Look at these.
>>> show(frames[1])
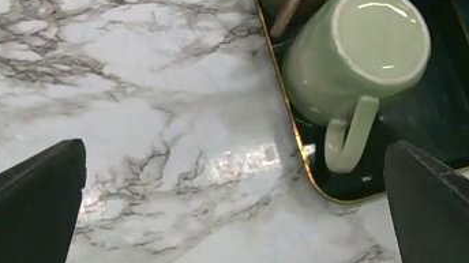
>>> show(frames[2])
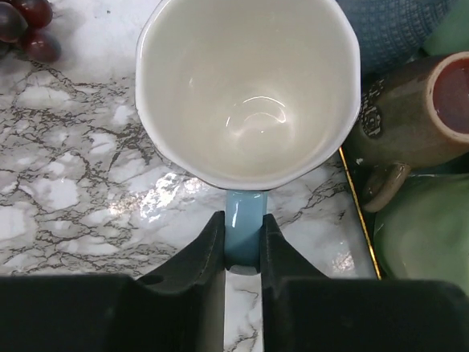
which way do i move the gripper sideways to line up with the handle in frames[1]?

right

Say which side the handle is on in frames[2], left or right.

right

